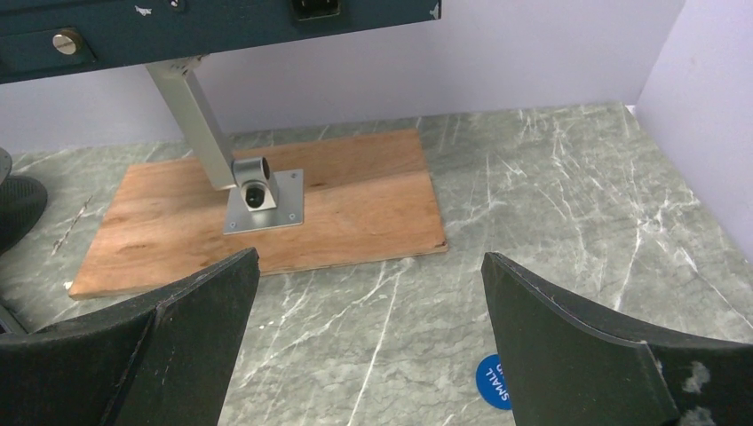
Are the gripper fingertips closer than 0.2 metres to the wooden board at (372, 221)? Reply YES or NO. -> NO
